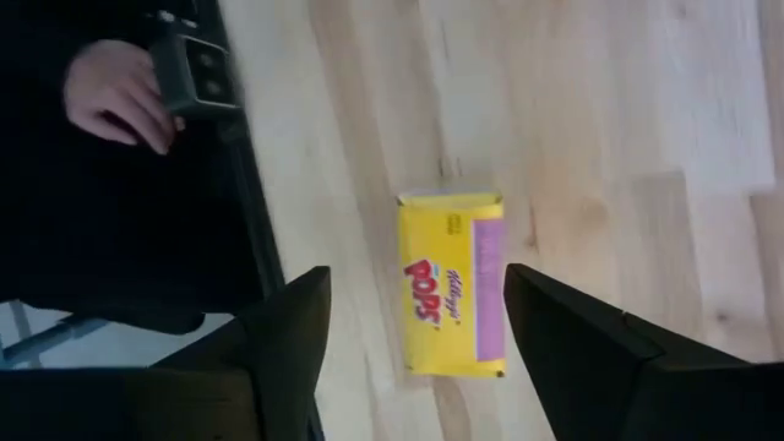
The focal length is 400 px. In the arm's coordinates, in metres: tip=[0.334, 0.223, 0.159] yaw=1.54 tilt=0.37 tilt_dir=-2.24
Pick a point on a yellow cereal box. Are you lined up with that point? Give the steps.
Yellow cereal box: pixel (450, 221)
Spot straight below the gripper: (449, 258)
Offset right in the image ≈ 0.000 m
Offset up in the image ≈ 0.014 m
Image right, in the arm's axes = (cos(yaw), sin(yaw)) = (cos(1.54), sin(1.54)) = (0.031, 1.000)
Image up, in the arm's axes = (-sin(yaw), cos(yaw)) = (-1.000, 0.031)
Move = offset right × image right + offset up × image up = 0.000 × (0.031, 1.000) + 0.014 × (-1.000, 0.031) = (-0.014, 0.000) m
Target = tip + move = (0.334, 0.223) + (-0.014, 0.000) = (0.320, 0.223) m
Length of the move = √((-0.014)² + 0.000²) = 0.014 m
Lined up (within 0.02 m)? 0.014 < 0.02, so yes
